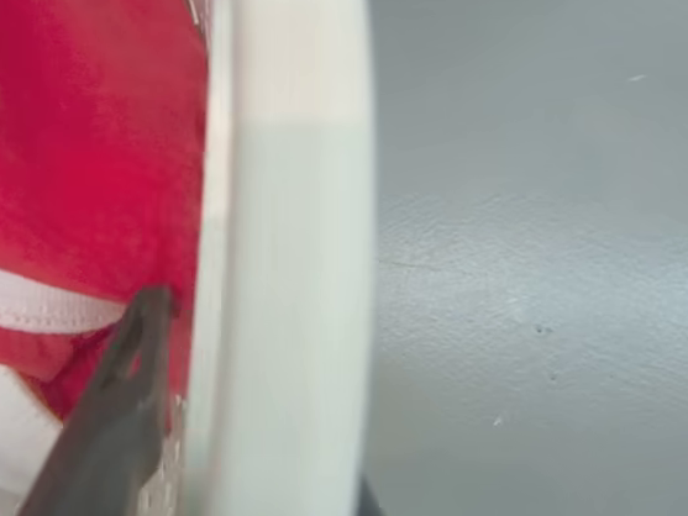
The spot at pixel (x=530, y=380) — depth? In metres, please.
0.221
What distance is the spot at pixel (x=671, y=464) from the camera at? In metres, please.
0.220
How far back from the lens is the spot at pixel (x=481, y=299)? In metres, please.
0.222
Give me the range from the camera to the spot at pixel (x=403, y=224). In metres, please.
0.221
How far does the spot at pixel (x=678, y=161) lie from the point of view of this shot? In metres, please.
0.231
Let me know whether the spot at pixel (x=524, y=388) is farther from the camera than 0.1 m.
Yes.
